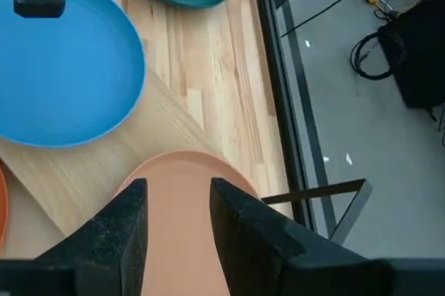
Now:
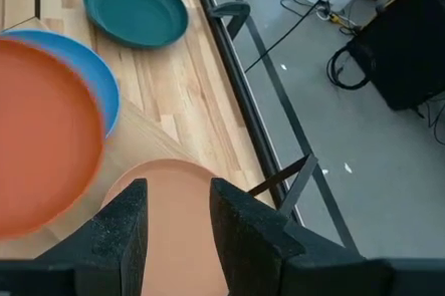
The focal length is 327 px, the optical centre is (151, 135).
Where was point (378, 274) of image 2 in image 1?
on the gripper
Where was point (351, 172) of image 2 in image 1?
[351, 163]
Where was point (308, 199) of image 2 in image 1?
hidden
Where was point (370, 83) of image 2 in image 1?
[392, 76]
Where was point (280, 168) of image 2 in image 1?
[306, 168]
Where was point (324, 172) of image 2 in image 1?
[325, 159]
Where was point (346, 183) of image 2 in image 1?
[344, 173]
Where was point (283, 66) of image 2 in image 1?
[307, 43]
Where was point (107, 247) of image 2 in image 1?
on the gripper
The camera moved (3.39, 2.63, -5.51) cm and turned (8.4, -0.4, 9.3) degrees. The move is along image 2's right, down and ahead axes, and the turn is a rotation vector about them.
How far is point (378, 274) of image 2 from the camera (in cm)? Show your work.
In image 1: it moves with the camera, so can't triangulate
Depth by eye ≈ 3.8 cm
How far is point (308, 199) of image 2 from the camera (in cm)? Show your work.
In image 1: hidden, so can't triangulate
Depth by eye ≈ 157.7 cm
